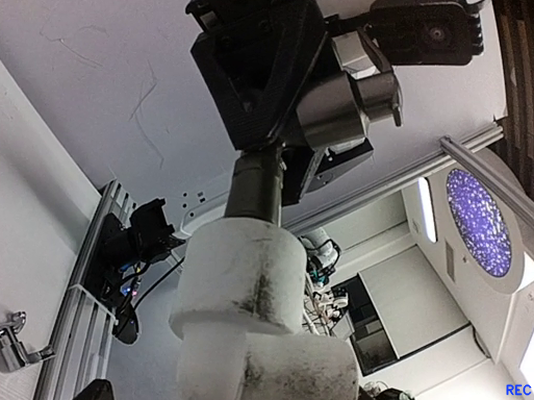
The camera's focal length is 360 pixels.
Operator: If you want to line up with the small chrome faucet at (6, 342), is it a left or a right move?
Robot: left
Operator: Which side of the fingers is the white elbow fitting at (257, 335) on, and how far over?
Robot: 7 mm to the right
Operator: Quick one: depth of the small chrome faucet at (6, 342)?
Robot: approximately 324 mm
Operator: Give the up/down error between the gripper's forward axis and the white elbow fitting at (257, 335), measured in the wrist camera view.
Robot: 26 mm up
